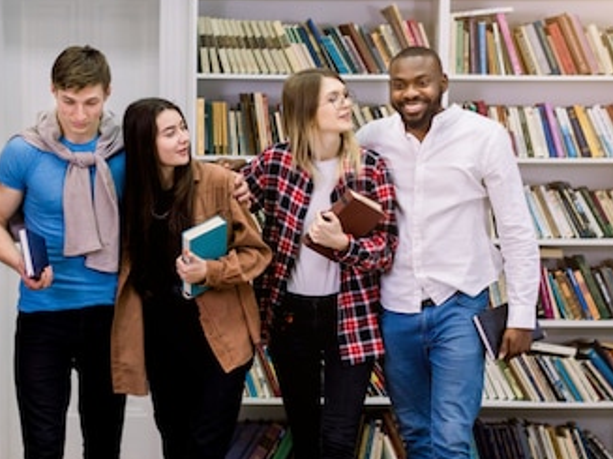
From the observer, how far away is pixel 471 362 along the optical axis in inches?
163

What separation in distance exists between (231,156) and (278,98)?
0.38 m

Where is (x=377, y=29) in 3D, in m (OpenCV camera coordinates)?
(0.28, -0.81, 5.73)

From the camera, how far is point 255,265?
400 centimetres

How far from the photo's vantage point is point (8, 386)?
605 cm

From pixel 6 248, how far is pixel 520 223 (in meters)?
1.48

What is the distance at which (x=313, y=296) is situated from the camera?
4.15 m

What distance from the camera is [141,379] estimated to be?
13.0ft

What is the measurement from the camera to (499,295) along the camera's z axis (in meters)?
5.85

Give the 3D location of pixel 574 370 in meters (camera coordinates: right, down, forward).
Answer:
(1.08, 0.57, 5.80)

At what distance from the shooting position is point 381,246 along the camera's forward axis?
4110 millimetres

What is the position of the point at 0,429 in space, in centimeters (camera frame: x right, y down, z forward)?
(-130, 86, 595)

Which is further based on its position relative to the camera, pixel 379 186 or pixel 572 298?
pixel 572 298

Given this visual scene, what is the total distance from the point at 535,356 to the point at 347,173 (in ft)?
6.33

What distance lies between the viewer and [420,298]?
416 cm

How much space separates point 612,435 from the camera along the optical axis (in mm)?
6059

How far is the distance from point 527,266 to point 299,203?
0.69m

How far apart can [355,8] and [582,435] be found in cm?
199

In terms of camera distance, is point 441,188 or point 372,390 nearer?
point 441,188

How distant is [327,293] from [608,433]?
236cm

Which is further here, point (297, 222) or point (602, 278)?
point (602, 278)
